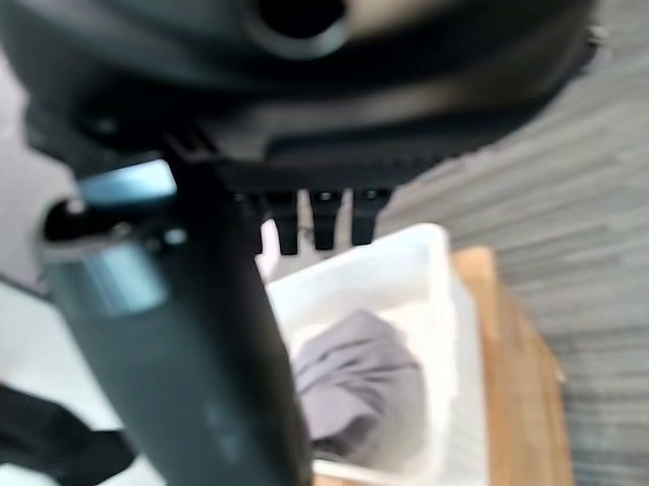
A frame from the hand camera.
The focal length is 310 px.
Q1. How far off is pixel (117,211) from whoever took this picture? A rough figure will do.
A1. Roughly 6 centimeters.

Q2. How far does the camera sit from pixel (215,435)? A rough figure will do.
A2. Roughly 8 centimeters.

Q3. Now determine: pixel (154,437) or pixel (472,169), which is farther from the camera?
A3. Looks like pixel (472,169).

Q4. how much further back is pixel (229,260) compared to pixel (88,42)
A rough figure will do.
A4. 3 centimeters.

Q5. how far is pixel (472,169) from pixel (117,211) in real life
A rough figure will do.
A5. Roughly 123 centimeters in a straight line.

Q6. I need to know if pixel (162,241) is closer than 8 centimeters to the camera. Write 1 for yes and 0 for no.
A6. 1

